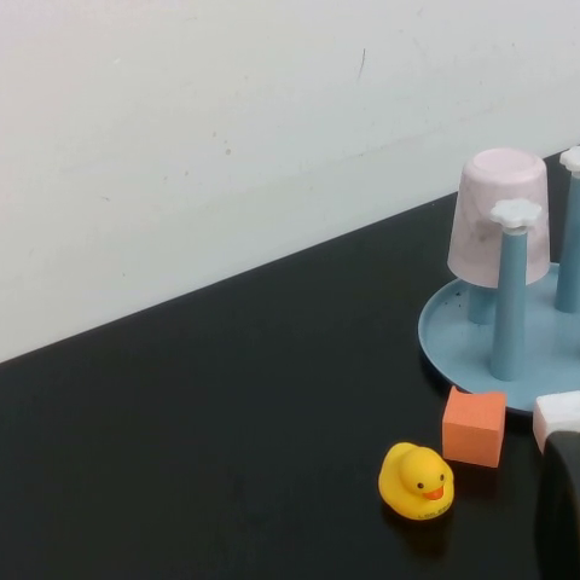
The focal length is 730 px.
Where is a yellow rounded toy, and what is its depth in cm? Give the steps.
Pixel: (415, 477)
Edges: (380, 470), (454, 495)
Apparent size = √((454 − 380)² + (495 − 470)²) = 78 px
Physical size ≈ 4.5 cm
Depth = focal length × physical size / apparent size = 730 × 4.5 / 78 = 42.1 cm
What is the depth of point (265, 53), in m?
0.588
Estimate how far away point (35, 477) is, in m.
0.481
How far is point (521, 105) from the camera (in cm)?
75.6
